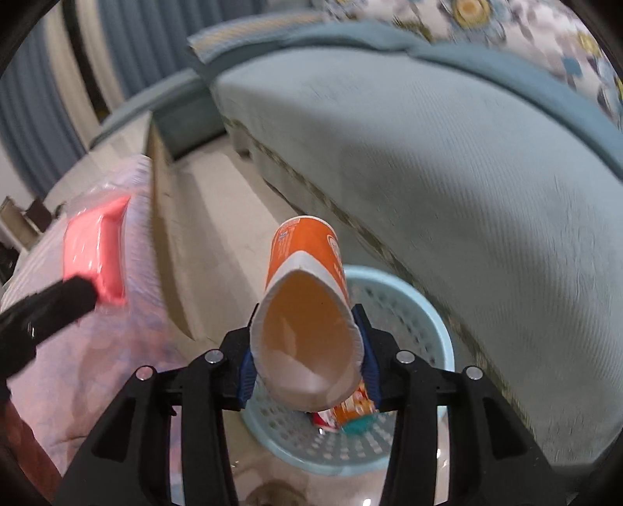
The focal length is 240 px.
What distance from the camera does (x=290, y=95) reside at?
15.56 inches

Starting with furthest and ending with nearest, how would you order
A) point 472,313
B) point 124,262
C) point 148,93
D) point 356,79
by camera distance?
1. point 148,93
2. point 356,79
3. point 472,313
4. point 124,262

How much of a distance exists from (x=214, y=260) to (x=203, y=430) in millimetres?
713

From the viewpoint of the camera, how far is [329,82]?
0.375 metres

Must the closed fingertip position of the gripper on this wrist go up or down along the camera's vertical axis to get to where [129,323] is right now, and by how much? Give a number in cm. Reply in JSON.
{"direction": "down", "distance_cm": 2.3}

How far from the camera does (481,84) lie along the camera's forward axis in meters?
0.296

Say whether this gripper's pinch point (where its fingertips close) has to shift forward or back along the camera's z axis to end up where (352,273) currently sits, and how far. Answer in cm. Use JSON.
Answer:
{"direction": "forward", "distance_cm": 20.0}

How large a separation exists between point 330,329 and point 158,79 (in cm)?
242.4

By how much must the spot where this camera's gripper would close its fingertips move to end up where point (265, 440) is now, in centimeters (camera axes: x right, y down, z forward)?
(-5.3, 17.9, 8.2)

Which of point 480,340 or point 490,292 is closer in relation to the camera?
point 490,292

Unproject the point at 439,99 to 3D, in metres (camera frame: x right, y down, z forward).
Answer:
(0.200, -0.240, 0.275)

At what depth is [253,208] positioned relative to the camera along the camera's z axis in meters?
0.817

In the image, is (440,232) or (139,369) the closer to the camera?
(139,369)

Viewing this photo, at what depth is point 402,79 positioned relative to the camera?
13.04 inches

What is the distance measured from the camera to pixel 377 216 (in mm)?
366

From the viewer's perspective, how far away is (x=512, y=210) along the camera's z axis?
168 mm

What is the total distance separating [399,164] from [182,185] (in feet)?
3.436

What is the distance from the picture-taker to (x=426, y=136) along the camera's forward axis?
236mm

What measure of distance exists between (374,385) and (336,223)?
0.463 meters

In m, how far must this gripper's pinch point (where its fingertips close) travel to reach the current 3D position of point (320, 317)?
0.040

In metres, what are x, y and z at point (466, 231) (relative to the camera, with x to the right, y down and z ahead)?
(0.170, -0.024, 0.222)

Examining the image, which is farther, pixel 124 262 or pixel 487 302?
pixel 487 302

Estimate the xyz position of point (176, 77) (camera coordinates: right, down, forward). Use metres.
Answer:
(-0.910, -1.199, 1.103)

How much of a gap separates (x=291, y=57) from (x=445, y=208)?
72.9 centimetres

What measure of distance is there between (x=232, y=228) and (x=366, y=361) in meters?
0.758

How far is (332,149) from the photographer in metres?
0.362

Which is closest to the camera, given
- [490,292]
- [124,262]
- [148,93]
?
[124,262]
